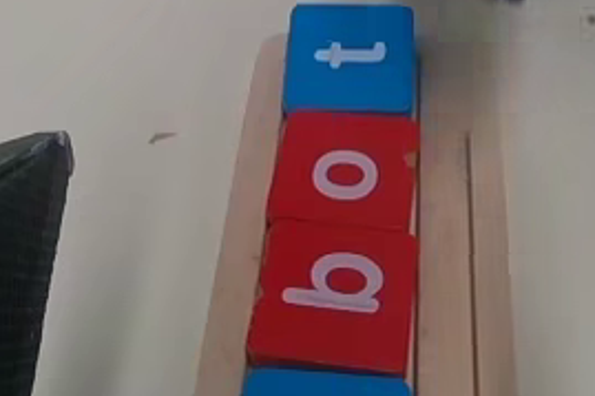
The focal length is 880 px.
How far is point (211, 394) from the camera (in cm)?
16.6
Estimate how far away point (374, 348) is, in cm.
16.2
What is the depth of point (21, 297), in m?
0.088
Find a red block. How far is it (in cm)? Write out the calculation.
Location: (332, 308)
Edge pixels: (260, 291), (415, 303)
Apparent size = √((415 - 260)² + (303 - 291)²) = 155 px
Real size ≈ 3.0 cm
Depth = focal length × real size / apparent size = 880 × 3.0 / 155 = 17.0 cm
